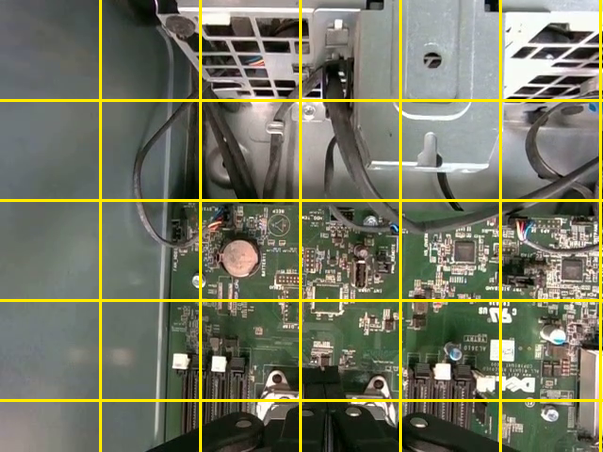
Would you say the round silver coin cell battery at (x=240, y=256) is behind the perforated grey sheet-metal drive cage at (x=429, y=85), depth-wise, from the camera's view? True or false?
true
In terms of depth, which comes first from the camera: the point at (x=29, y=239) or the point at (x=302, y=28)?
the point at (x=29, y=239)
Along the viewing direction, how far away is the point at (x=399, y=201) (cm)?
approximately 21.8 centimeters
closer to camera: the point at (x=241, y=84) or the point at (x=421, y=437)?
the point at (x=421, y=437)
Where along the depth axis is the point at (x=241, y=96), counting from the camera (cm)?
approximately 21.5 centimeters
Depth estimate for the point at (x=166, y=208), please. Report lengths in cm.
approximately 20.4 centimeters
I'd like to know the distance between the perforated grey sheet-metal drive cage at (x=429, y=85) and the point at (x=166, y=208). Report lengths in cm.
approximately 14.5 centimeters
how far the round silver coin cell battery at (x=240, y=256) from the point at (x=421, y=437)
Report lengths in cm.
approximately 13.2 centimeters
